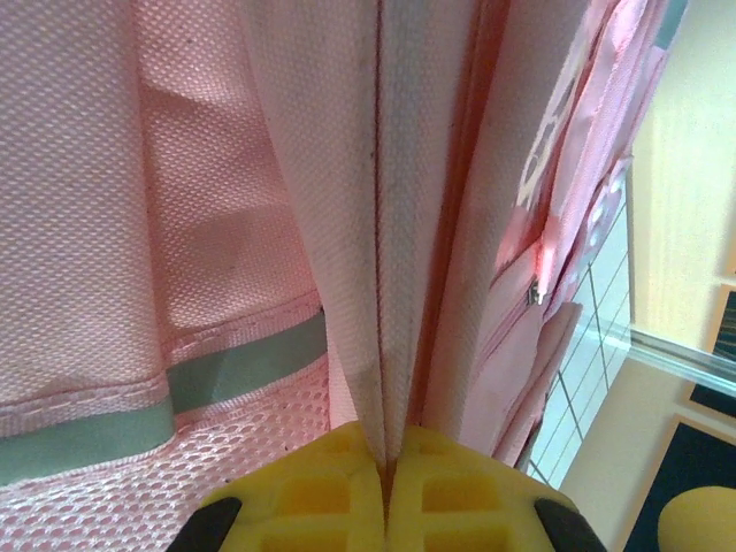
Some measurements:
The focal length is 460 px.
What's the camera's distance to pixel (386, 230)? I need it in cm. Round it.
7 centimeters
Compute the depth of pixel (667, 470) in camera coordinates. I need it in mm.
745 millimeters
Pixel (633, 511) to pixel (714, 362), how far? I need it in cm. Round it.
29 centimeters
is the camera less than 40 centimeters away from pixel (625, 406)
no
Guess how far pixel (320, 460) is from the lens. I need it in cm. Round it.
7 centimeters
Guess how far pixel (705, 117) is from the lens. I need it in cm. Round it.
44 centimeters
